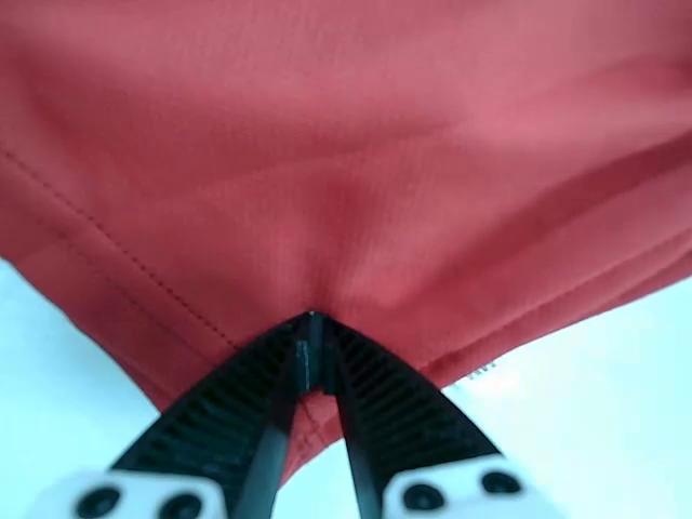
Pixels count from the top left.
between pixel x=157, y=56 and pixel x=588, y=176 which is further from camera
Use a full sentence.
From the camera's viewpoint, the farther of pixel x=157, y=56 and pixel x=588, y=176 is pixel x=588, y=176.
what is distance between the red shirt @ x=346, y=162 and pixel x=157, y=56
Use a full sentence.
Going straight from the red shirt @ x=346, y=162 to pixel x=157, y=56 covers 0.048 m.
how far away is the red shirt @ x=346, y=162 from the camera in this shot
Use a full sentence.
The red shirt @ x=346, y=162 lies at roughly 0.121 m from the camera.
